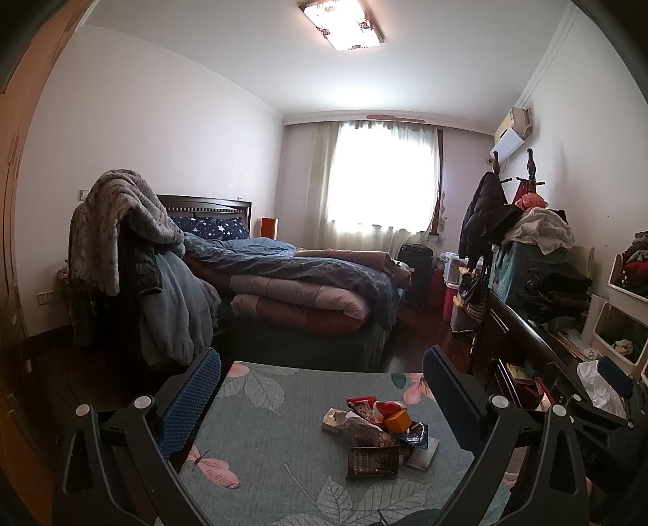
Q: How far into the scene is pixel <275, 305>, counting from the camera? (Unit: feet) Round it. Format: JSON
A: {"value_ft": 3}
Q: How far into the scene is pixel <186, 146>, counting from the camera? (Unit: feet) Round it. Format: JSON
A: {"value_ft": 7}
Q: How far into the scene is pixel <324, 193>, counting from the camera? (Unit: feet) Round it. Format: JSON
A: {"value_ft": 11}
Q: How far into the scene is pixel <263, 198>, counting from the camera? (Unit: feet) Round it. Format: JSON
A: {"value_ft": 11}
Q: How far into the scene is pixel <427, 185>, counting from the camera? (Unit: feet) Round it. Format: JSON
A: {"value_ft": 10}
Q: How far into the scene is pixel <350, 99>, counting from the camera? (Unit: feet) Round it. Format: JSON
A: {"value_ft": 9}
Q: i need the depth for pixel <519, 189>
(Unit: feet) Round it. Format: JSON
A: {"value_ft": 4}
